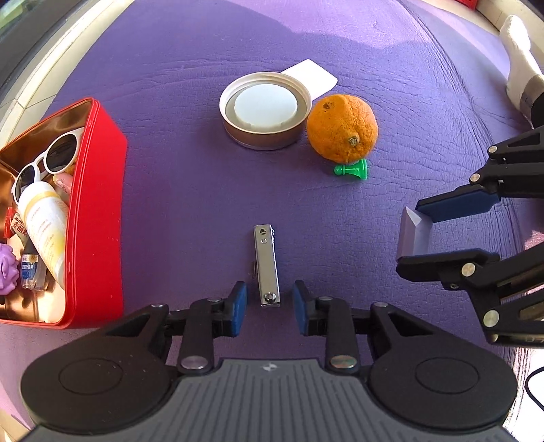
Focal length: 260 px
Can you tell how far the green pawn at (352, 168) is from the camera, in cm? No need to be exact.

18 centimetres

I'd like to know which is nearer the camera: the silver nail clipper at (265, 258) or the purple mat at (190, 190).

the silver nail clipper

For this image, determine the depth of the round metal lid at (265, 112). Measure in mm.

191 millimetres

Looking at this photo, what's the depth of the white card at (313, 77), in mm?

213 millimetres

